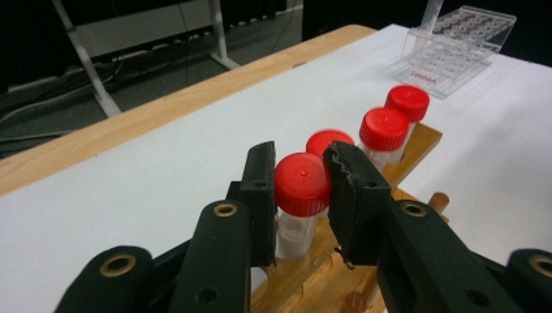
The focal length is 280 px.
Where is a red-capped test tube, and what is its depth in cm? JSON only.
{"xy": [303, 185], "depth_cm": 8.5}
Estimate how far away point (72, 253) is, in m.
0.227
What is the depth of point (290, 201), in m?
0.084
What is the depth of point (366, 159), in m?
0.086
